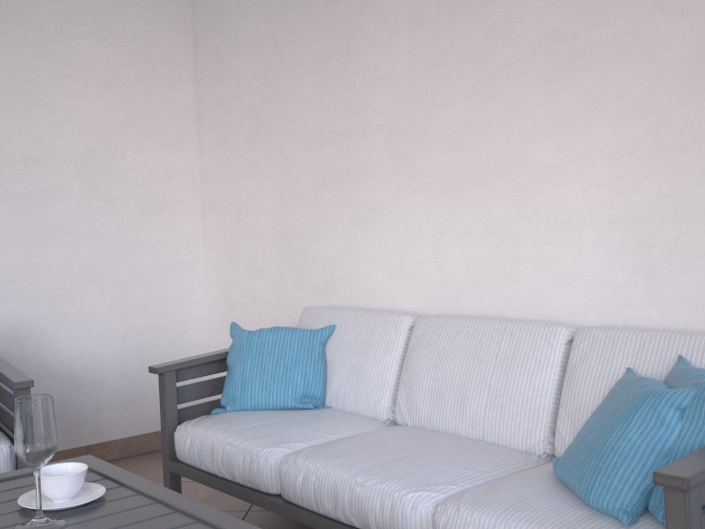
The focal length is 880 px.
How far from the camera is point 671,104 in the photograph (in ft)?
8.35

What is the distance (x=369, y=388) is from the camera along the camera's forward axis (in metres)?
3.19

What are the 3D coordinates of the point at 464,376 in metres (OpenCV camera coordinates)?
(0.36, 0.36, 2.86)

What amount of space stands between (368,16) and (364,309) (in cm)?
117

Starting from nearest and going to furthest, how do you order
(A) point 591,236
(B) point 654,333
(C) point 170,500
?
(C) point 170,500 < (B) point 654,333 < (A) point 591,236

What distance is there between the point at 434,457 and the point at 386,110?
4.81 ft

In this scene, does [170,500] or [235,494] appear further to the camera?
[235,494]

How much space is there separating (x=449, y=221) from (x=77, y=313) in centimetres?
194

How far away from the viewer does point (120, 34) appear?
429cm

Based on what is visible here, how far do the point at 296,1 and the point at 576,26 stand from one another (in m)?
1.51

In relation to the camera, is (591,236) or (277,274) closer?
(591,236)

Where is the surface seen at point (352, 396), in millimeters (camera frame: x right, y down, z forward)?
(-3, 481, 3242)

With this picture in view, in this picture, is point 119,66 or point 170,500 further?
point 119,66

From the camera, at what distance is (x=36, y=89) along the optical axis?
402 cm

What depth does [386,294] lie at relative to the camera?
3.53 metres

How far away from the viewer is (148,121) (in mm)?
4393

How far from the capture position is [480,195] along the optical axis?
10.2 ft

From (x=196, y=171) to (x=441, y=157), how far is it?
175cm

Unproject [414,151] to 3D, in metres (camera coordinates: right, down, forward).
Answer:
(0.24, -0.43, 3.36)

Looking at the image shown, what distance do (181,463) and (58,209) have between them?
1.50 meters

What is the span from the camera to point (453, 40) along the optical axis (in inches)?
125

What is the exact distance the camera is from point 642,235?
104 inches

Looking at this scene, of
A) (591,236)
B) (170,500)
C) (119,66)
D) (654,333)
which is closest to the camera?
(170,500)
